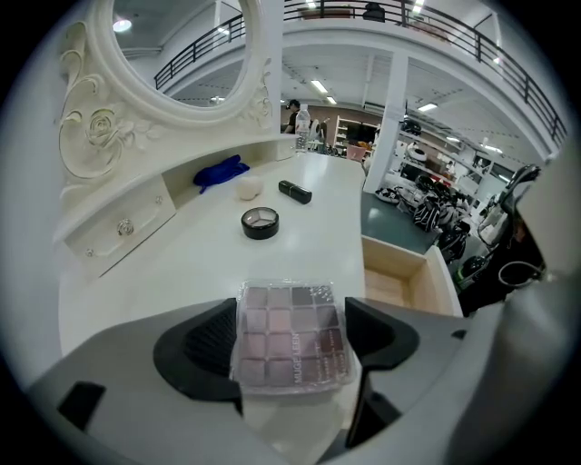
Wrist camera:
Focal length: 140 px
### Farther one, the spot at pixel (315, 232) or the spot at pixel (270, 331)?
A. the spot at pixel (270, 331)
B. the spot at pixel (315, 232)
B.

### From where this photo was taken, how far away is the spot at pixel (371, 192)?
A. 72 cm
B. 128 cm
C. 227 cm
C.

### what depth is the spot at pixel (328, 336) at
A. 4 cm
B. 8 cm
B.

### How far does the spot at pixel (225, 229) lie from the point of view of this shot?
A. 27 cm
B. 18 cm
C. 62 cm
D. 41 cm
B.

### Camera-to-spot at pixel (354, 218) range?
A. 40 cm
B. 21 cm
B.

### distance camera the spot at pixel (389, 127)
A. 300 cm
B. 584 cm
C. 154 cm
C.

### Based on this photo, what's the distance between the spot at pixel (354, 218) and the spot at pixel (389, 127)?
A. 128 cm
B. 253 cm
B.

